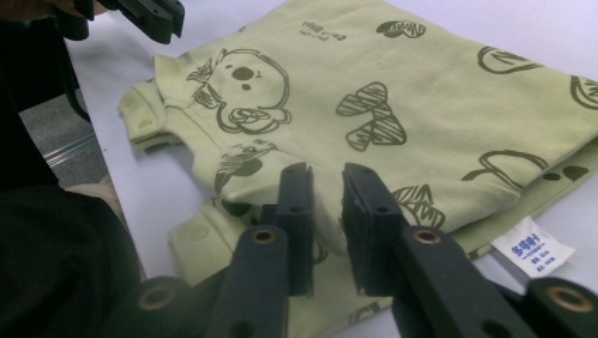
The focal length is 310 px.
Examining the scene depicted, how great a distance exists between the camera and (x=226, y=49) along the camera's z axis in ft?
0.773

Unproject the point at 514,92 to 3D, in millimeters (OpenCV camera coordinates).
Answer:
(116, -41, 163)

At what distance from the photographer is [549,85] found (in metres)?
0.159

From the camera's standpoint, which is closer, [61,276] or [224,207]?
[224,207]

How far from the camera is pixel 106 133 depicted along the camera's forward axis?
23.4 cm

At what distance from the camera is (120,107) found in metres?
0.229

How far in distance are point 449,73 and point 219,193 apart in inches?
5.66

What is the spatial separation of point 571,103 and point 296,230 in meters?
0.164

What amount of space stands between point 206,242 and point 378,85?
4.98 inches

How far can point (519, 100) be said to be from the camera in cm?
16.0

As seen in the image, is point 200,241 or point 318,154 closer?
point 200,241

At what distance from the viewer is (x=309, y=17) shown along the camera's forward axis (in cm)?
25.0

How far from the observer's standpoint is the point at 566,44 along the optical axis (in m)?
0.236

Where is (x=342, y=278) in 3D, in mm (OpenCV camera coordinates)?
(16, 40, 112)

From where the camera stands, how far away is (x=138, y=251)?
0.164 meters

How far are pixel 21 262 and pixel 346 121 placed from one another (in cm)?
25.8

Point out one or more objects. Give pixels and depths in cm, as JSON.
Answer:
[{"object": "small white label", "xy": [533, 249], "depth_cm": 13.8}]
